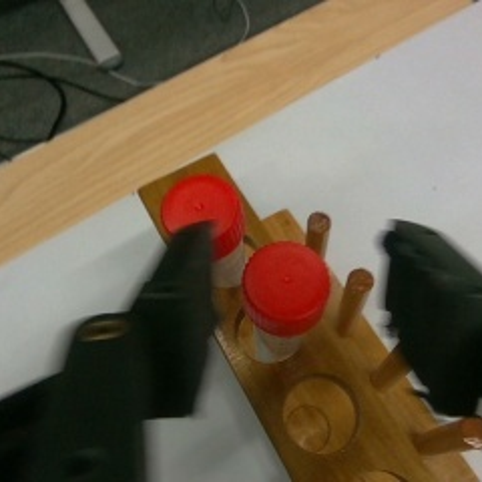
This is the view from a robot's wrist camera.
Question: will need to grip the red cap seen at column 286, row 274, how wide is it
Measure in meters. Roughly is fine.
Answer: 0.02 m.

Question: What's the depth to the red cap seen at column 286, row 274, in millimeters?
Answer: 99 mm.

